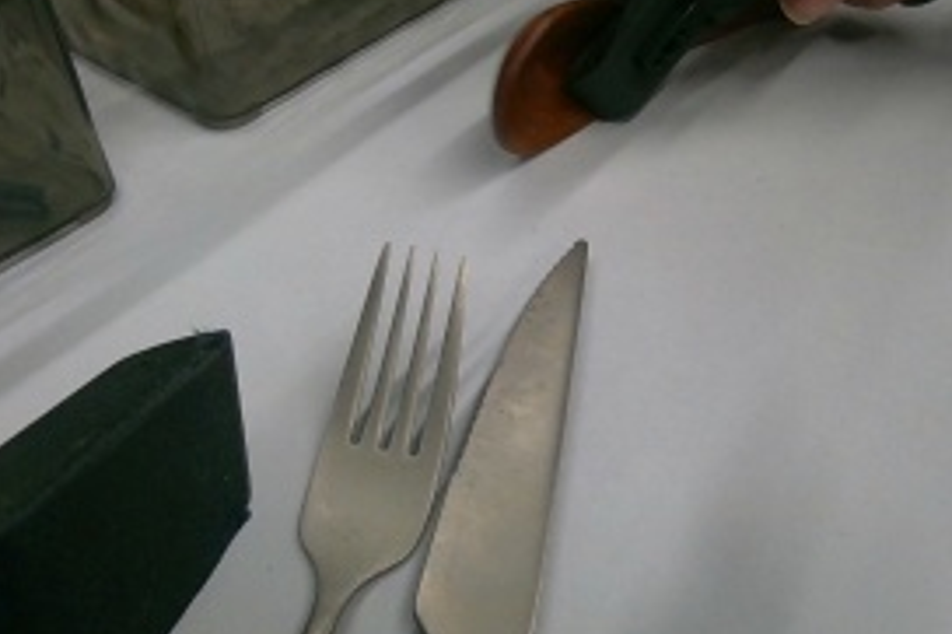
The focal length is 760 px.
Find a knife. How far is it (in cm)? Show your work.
Location: (481, 572)
Edge pixels: (457, 476), (550, 490)
Size in the image = sqrt((550 - 457)^2 + (490 - 476)^2) = 94 px
Physical size: about 1.8 cm
Distance = focal length * physical size / size in the image = 760 * 1.8 / 94 = 14.6 cm
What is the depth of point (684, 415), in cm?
16.6
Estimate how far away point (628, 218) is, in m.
0.207
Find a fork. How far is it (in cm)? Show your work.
Location: (372, 481)
Edge pixels: (313, 480), (428, 513)
Size in the image = sqrt((428 - 313)^2 + (513 - 480)^2) = 120 px
Physical size: about 2.3 cm
Distance = focal length * physical size / size in the image = 760 * 2.3 / 120 = 14.6 cm
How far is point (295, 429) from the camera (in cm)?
15.4
